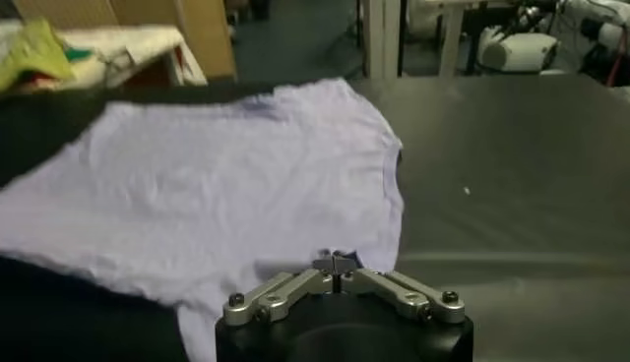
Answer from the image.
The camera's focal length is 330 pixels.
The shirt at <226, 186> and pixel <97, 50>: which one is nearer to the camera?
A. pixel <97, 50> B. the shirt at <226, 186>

B.

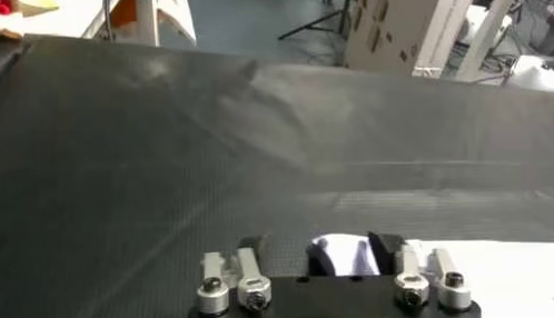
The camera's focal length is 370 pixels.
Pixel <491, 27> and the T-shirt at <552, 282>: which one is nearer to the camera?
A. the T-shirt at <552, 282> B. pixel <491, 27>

A.

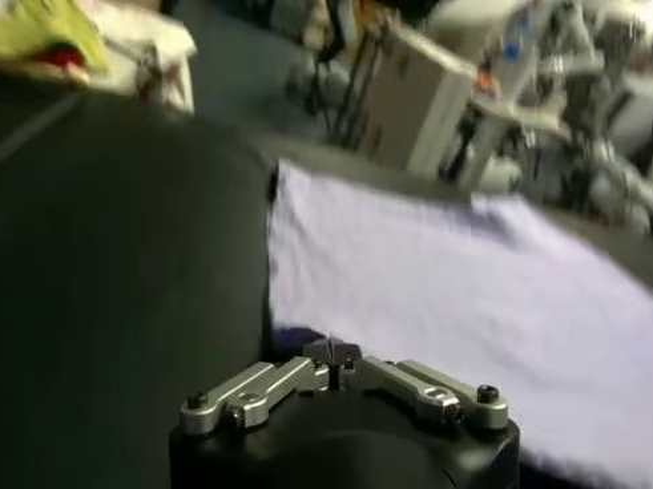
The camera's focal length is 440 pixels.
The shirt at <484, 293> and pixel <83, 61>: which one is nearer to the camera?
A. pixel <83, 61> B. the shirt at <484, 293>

B.

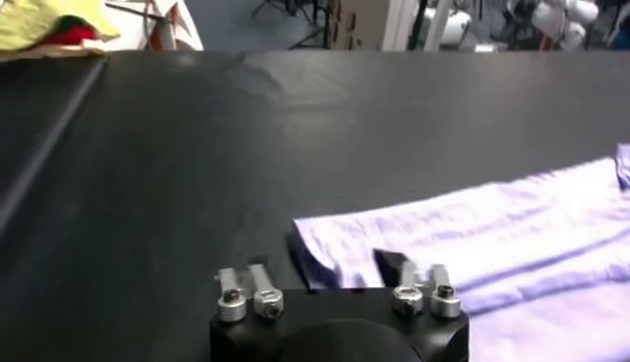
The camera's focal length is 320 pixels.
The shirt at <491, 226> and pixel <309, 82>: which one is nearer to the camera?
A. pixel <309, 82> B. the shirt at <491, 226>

B.

